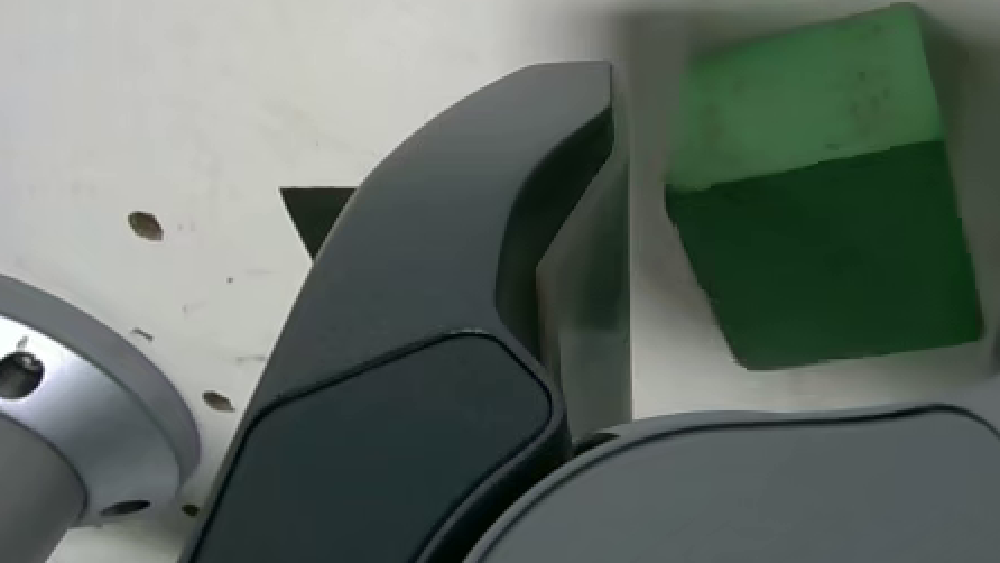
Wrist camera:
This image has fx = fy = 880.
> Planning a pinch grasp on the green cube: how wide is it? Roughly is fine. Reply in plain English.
I'd estimate 4 cm.
